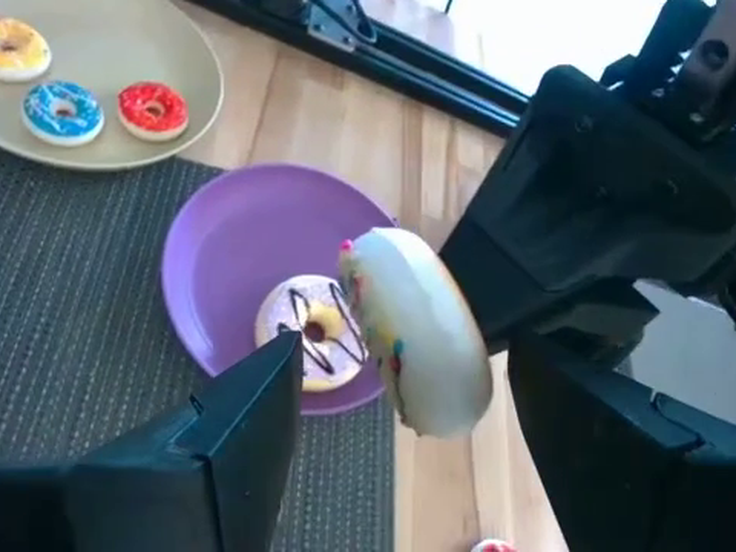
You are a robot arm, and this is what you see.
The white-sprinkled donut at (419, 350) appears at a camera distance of 11 cm.
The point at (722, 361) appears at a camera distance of 56 cm.
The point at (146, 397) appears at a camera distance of 31 cm.
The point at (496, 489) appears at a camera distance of 39 cm.
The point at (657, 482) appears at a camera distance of 6 cm.
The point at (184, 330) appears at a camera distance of 31 cm.
